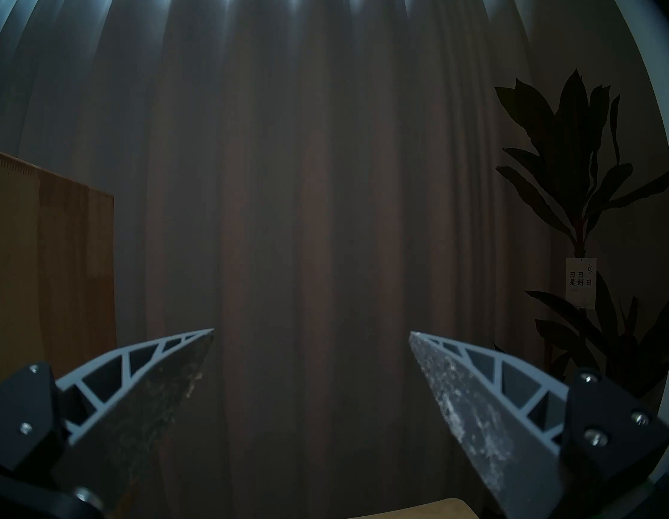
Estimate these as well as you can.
- distance from camera to pixel 417,96 (cm): 90.9
- pixel 158,194 to pixel 417,96 straight line (cm): 86.8
- pixel 56,109 distance from lens (cm): 71.3
- pixel 158,194-to-pixel 480,256 depth gap (cm): 15.3
- sensor-to-pixel 273,328 distance (cm): 82.0
- measured depth of pixel 45,113 (cm): 70.1
- pixel 496,272 depth estimate (cm): 93.7
